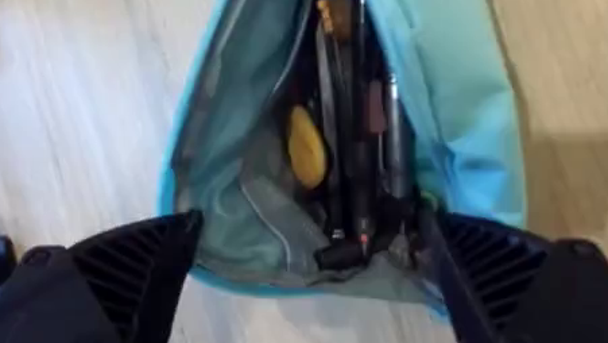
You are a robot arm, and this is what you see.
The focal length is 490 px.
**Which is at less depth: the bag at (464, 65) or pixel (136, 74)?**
The bag at (464, 65)

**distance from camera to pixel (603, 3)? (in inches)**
About 8.2in

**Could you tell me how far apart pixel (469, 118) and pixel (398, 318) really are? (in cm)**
About 11.7cm

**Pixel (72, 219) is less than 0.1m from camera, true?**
Nope

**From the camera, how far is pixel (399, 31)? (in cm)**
About 16.1cm

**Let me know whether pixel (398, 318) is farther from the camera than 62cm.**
Nope

